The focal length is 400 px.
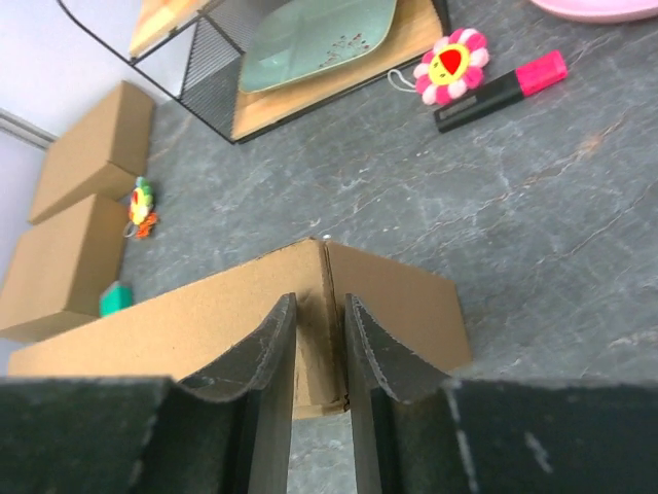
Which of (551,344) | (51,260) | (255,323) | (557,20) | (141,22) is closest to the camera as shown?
(255,323)

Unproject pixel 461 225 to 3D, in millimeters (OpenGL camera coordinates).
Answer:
(108, 18, -325)

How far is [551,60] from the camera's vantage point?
0.31m

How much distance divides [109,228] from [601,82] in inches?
24.58

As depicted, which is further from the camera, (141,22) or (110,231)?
(110,231)

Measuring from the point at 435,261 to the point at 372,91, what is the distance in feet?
0.70

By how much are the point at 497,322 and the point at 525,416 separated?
277 mm

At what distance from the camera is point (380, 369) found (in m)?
0.08

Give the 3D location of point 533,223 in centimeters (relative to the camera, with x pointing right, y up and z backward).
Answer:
(15.1, 1.8, -29.4)

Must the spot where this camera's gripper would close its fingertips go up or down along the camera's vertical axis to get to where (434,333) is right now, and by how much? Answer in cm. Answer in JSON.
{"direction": "down", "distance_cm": 3.0}

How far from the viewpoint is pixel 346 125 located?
43.6cm

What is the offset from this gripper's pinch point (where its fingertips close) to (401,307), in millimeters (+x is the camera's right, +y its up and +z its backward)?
(40, -10, -59)

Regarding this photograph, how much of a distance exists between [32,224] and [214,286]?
804 mm

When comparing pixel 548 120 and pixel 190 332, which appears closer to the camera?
pixel 190 332

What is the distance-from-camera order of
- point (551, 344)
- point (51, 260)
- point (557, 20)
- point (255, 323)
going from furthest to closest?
point (51, 260), point (557, 20), point (551, 344), point (255, 323)

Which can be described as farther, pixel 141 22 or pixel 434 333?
pixel 141 22

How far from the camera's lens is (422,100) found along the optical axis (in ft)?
1.28

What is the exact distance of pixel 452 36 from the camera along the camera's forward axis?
1.219 feet

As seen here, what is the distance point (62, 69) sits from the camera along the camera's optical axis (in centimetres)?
68.0

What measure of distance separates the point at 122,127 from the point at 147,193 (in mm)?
152

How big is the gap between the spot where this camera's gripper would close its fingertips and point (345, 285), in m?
0.02

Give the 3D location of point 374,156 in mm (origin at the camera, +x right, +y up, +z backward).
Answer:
(47, 90, -400)

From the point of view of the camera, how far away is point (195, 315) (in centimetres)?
18.2

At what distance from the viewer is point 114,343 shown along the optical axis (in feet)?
0.69

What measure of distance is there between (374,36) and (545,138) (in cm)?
21.1

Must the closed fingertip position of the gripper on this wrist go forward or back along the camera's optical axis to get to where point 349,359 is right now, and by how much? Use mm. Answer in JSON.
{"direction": "back", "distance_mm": 21}

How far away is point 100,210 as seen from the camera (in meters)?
0.60
